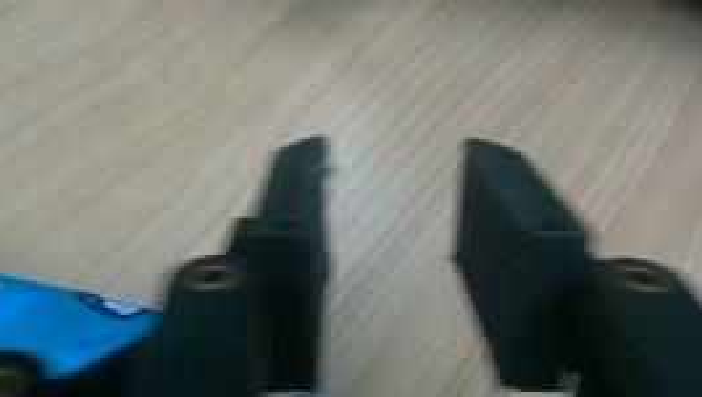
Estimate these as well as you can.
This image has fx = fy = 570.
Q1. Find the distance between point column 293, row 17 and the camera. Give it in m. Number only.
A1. 0.238

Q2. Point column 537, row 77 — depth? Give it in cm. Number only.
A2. 21.4

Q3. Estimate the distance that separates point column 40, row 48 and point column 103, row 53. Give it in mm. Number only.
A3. 29

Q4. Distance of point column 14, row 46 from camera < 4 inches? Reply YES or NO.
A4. NO.

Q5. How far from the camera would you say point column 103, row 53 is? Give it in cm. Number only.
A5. 23.1

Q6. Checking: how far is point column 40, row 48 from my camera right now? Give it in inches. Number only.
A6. 9.2

